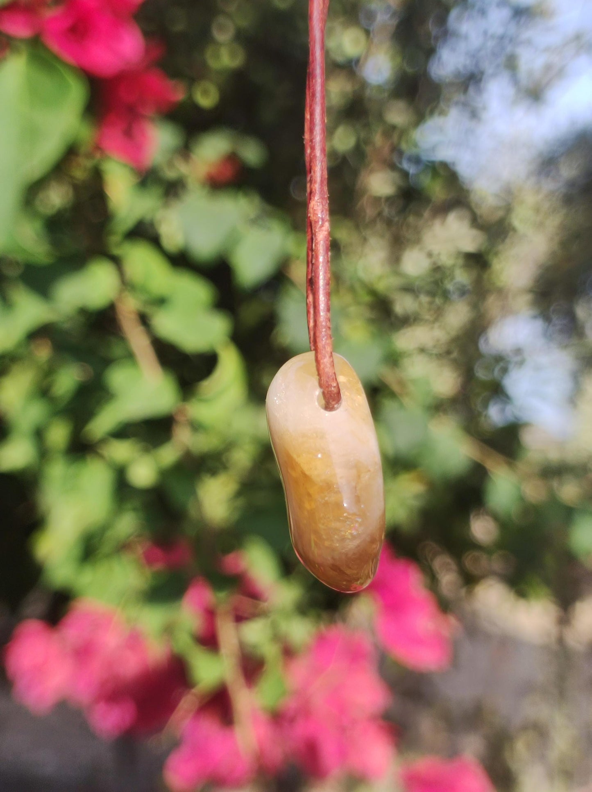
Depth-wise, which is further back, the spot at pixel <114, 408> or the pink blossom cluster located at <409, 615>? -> pink blossom cluster located at <409, 615>
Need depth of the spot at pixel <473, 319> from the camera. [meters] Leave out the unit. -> 0.379
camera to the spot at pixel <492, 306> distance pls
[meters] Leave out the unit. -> 0.385
